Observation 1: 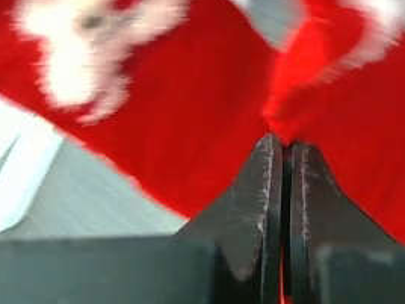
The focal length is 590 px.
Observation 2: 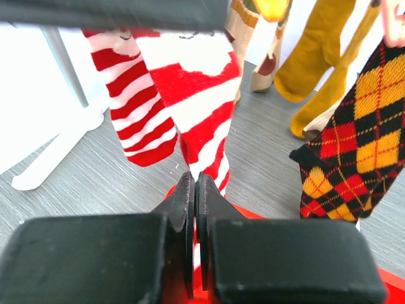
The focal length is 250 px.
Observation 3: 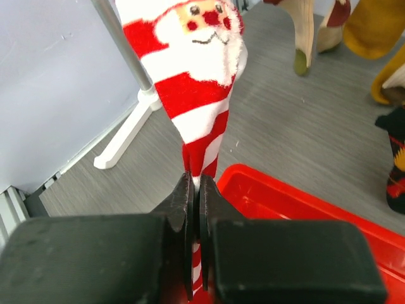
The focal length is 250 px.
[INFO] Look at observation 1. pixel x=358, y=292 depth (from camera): 33 millimetres
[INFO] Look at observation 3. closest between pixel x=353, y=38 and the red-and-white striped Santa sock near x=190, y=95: the red-and-white striped Santa sock near x=190, y=95
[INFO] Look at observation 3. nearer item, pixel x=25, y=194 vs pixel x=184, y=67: pixel x=184, y=67
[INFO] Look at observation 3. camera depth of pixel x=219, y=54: 105 millimetres
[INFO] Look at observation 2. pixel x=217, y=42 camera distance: 137 millimetres
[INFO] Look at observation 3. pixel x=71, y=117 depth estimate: 533 millimetres
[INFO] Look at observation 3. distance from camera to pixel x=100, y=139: 535 millimetres
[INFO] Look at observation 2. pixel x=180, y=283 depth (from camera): 61 millimetres
